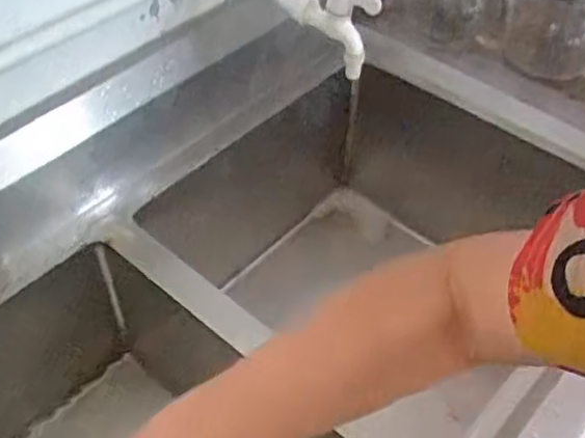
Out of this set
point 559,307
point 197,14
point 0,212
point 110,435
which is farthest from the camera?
point 197,14

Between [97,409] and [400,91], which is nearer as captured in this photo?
[97,409]

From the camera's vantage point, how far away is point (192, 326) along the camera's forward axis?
745 millimetres

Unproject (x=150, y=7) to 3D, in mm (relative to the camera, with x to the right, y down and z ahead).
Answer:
(-167, -247, 801)

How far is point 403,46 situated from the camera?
104.6 centimetres

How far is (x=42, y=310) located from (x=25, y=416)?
0.126m

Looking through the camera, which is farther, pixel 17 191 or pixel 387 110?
pixel 387 110

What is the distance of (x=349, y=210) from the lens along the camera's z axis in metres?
1.137

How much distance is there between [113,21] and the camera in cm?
76.6

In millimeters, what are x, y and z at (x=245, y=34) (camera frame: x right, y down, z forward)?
(-67, -261, 971)

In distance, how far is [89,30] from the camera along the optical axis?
764 millimetres

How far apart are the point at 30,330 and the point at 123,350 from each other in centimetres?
11.2

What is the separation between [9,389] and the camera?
773 millimetres

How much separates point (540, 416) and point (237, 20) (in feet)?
2.073

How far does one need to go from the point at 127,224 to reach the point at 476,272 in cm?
51.0

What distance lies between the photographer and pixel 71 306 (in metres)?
0.795

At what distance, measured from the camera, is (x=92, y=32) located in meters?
0.765

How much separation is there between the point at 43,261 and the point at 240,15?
414mm

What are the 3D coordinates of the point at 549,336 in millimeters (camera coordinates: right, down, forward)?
(115, 53, 307)

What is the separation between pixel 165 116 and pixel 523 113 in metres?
0.509

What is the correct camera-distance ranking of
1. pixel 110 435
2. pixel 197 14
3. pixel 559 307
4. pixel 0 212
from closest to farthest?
pixel 559 307, pixel 0 212, pixel 110 435, pixel 197 14

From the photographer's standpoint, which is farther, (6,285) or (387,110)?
(387,110)

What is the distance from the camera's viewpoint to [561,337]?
30.1cm
